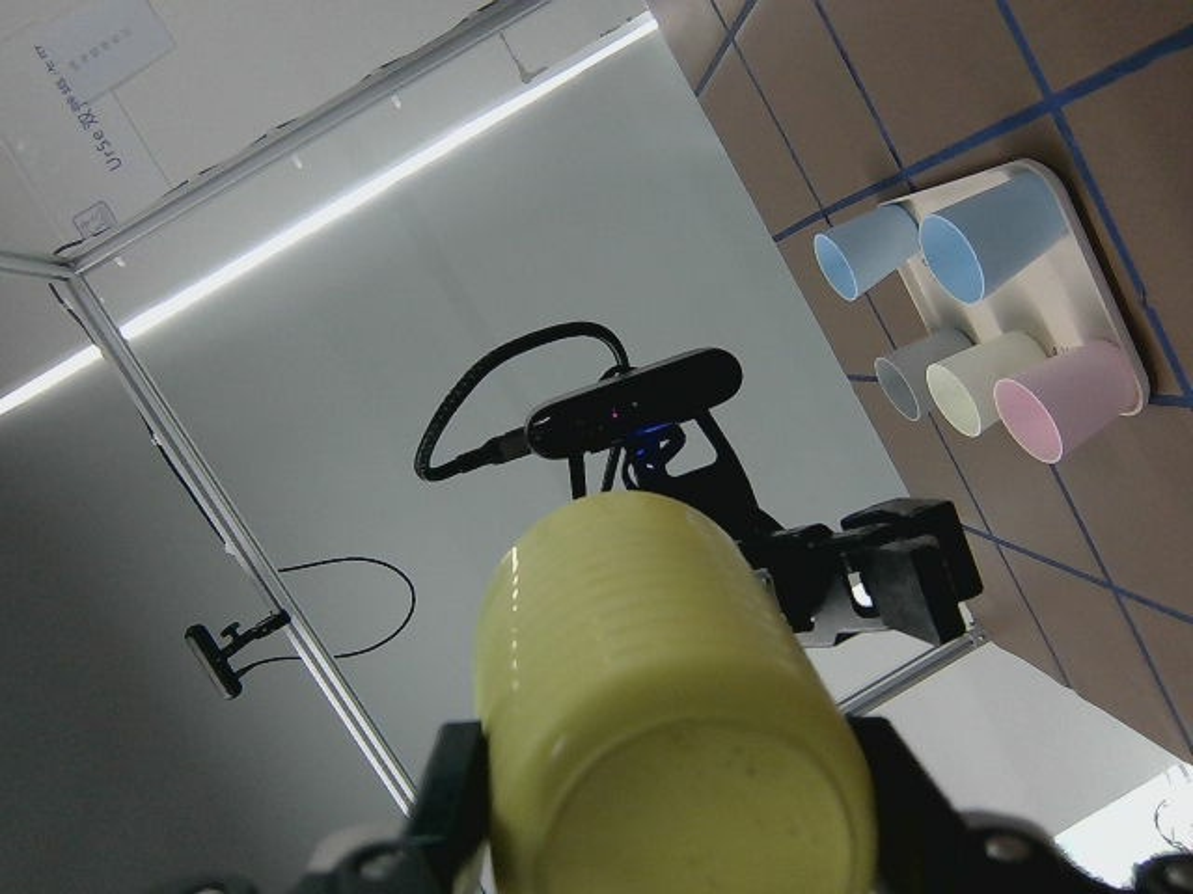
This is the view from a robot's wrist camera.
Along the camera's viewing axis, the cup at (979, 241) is 62.3 cm out.
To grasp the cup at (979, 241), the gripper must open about 6.3 cm.
